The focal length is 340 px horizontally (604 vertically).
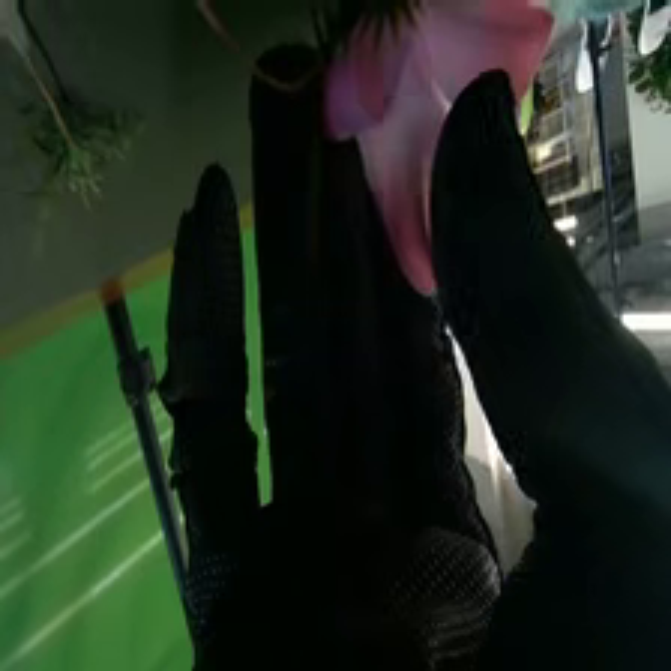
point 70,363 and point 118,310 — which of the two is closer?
point 118,310

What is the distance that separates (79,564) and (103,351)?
0.375 m

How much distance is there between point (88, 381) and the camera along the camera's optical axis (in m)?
1.023

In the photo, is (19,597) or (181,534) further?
(19,597)

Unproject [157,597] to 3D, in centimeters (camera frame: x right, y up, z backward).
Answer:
(-61.6, -50.5, -113.9)

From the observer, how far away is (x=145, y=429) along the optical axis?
0.396 metres

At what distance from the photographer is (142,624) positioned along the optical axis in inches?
44.16

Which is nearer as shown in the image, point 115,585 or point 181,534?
point 181,534

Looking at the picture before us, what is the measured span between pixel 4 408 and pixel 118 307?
2.938 ft

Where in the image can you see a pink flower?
(426, 91)

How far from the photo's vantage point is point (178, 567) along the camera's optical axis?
0.411 meters

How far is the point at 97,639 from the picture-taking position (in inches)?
41.81

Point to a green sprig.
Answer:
[73,154]

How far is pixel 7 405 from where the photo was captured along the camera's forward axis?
94.2 centimetres

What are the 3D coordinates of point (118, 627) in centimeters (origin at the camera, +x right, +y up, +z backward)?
(-71.6, -53.8, -108.9)

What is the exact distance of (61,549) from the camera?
1008 millimetres

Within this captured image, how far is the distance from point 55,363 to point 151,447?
0.848 m

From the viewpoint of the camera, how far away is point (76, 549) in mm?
1025

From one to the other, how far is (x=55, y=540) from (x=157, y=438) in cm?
90.9
